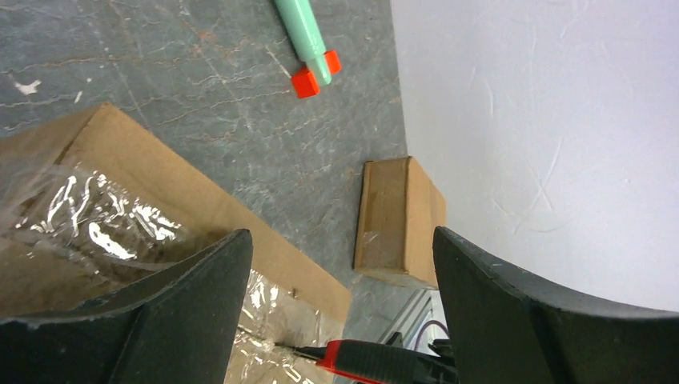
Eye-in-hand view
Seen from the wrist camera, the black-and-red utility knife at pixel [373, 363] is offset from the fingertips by 15 millimetres right.
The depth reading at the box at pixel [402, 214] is 467 millimetres.
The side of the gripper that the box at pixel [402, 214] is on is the right.
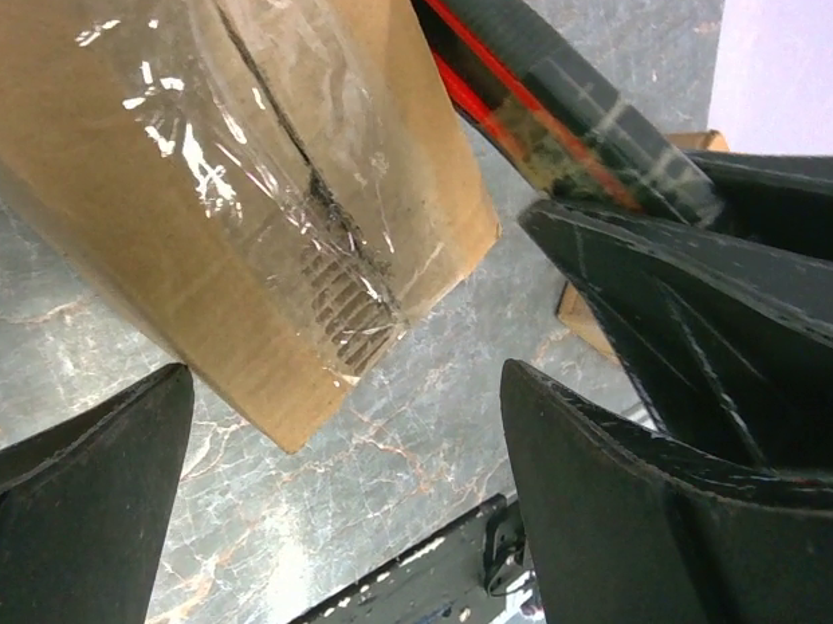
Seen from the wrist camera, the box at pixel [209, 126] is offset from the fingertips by 26 millimetres left.
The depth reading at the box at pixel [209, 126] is 115 millimetres.
